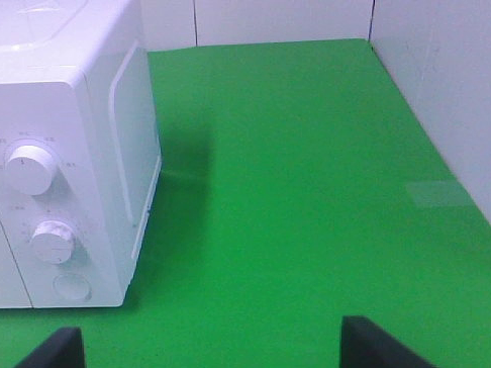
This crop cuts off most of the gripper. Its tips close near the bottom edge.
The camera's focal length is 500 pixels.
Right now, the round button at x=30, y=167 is 0.308m from the gripper tips.
